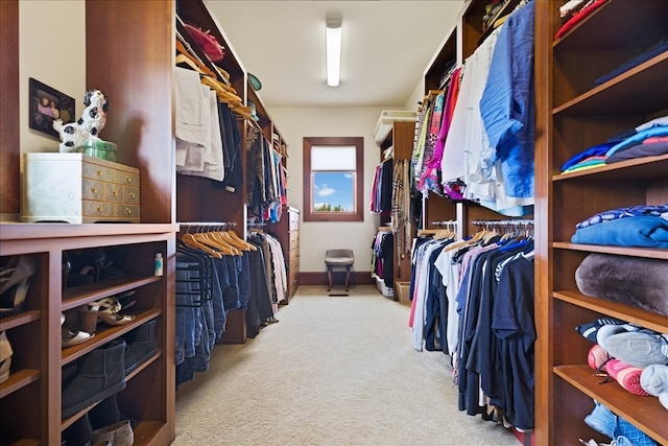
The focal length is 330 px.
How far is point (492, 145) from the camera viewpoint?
133cm

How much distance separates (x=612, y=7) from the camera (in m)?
1.03

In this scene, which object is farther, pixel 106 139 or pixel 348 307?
pixel 348 307

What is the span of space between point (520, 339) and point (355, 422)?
2.92ft

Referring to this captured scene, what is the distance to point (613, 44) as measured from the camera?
1.23 metres

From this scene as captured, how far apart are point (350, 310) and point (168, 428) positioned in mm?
2520

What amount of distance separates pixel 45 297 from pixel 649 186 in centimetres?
205

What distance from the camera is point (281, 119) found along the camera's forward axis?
5.42 metres

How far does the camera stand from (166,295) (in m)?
1.49

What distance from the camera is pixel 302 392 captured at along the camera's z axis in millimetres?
1951

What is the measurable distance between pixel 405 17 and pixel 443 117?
1732 mm

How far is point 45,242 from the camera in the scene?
89 cm

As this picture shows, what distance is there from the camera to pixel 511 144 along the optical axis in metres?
1.36

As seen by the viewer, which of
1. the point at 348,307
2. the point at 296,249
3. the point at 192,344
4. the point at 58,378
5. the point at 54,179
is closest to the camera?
the point at 58,378

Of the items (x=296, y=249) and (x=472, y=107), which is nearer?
(x=472, y=107)

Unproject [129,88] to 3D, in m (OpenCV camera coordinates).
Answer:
(-0.93, -0.61, 1.50)

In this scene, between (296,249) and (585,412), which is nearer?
(585,412)

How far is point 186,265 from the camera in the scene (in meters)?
1.74

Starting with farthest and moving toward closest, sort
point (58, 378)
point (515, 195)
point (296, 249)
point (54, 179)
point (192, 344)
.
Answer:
point (296, 249)
point (192, 344)
point (515, 195)
point (54, 179)
point (58, 378)

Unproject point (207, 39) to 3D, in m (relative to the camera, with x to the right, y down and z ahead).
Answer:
(-0.83, -1.21, 2.18)

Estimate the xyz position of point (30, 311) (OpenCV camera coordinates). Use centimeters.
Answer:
(-81, 24, 89)

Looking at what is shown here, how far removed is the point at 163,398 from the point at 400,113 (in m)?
4.03

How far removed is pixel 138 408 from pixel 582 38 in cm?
231
